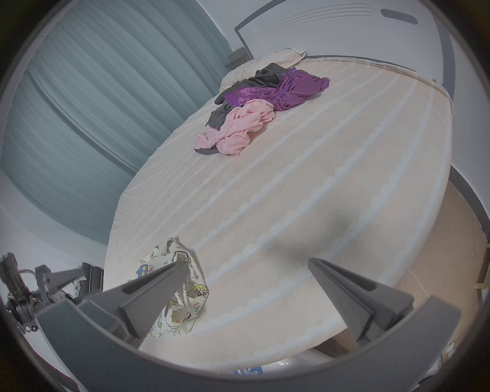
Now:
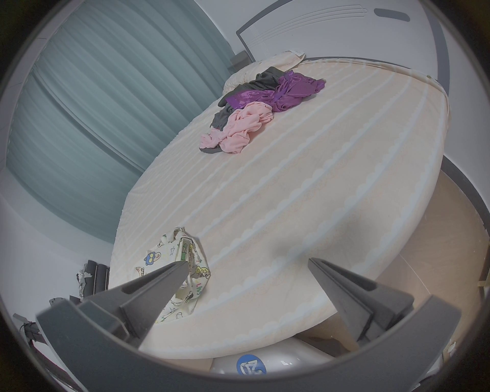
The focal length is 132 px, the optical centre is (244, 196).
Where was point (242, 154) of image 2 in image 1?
[241, 156]
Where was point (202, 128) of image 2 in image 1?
[198, 126]
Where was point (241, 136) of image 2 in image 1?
[240, 136]
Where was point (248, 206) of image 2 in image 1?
[250, 218]
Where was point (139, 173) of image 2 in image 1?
[133, 173]
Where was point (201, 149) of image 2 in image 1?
[196, 150]
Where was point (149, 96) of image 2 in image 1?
[144, 94]
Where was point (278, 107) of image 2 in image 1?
[281, 105]
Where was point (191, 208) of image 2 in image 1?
[185, 216]
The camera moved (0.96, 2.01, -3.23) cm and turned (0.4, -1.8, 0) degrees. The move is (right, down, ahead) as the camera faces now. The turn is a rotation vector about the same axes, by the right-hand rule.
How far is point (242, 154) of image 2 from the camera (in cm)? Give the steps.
In image 1: (241, 156)
Lens distortion: small
With the camera's turn undone = (241, 156) rotated by (-0.4, 1.8, 0) degrees = (245, 157)
Parallax in x = 245 − 242 = 3 px, too small to triangulate
Depth by eye ≈ 37.3 cm
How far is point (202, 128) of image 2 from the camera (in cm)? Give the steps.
In image 1: (198, 126)
Lens distortion: too large to triangulate
Depth by eye ≈ 74.2 cm
